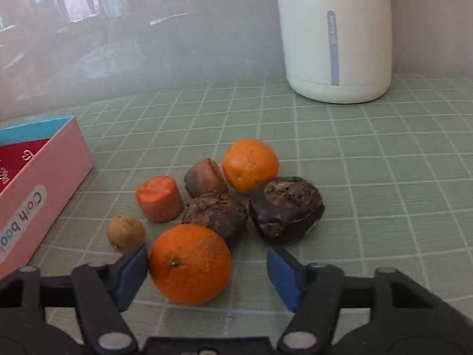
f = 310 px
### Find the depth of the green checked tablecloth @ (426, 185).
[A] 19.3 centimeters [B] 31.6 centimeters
[A] 19.3 centimeters

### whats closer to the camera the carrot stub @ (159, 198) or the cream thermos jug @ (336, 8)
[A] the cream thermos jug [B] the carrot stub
[B] the carrot stub

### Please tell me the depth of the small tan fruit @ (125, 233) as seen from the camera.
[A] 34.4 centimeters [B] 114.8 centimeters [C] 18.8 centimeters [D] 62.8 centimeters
[C] 18.8 centimeters

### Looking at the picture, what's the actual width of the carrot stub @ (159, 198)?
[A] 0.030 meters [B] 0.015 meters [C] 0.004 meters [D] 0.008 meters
[A] 0.030 meters

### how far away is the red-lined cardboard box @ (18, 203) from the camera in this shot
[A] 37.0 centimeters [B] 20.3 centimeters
[B] 20.3 centimeters

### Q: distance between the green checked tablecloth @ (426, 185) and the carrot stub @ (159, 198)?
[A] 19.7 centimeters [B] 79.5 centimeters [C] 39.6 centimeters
[A] 19.7 centimeters

